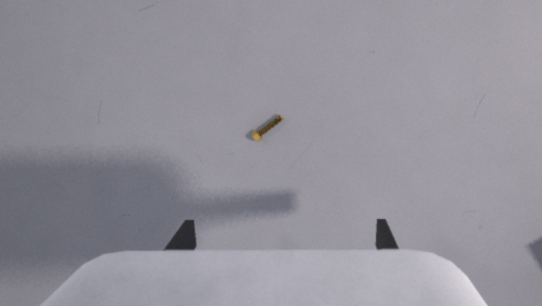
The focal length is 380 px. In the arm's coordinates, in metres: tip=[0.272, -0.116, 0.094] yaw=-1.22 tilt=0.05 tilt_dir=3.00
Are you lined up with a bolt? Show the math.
Bolt: at (266, 129)
Where the gripper would land: (292, 192)
Offset right in the picture ~ -0.012 m
Offset up in the picture ~ 0.035 m
Picture right, in the arm's axes = (cos(yaw), sin(yaw)) = (cos(-1.22), sin(-1.22)) = (0.344, -0.939)
Picture up, in the arm's axes = (-sin(yaw), cos(yaw)) = (0.939, 0.344)
Move = offset right * picture right + offset up * picture up = -0.012 * (0.344, -0.939) + 0.035 * (0.939, 0.344) = (0.029, 0.023) m
Goal = tip + move = (0.272, -0.116) + (0.029, 0.023) = (0.301, -0.093) m
Distance to move = sqrt(0.029**2 + 0.023**2) = 0.037 m
Lined up (within 0.02 m)? 0.037 >= 0.02, so no
